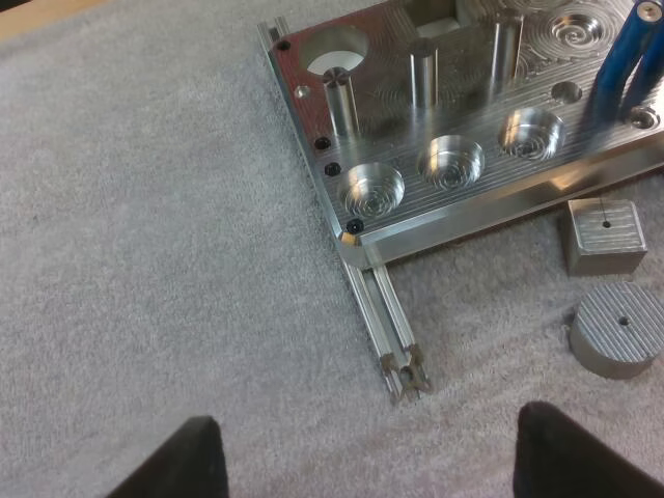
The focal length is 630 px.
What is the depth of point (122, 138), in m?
0.510
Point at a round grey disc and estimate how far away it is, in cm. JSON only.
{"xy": [616, 334], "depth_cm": 35.3}
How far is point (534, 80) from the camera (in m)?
0.409
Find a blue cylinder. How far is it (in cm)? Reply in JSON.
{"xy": [644, 18], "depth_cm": 35.7}
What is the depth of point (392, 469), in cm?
36.1
